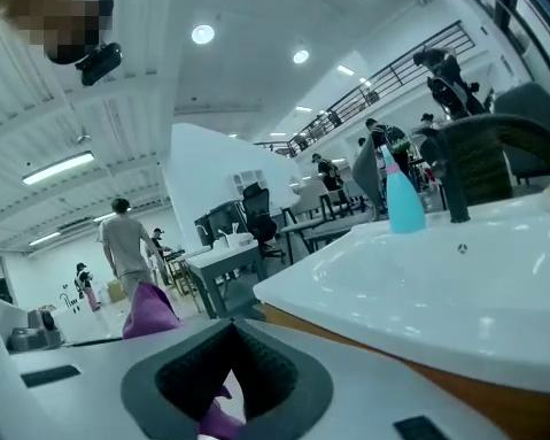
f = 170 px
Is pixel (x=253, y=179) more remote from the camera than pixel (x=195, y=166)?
yes
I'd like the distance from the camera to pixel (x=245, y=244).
1.02m
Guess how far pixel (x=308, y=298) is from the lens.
0.24m
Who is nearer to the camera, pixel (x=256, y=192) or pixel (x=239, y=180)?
pixel (x=256, y=192)
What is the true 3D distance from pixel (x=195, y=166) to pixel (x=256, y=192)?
1.82m
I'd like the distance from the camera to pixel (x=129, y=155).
2.39m
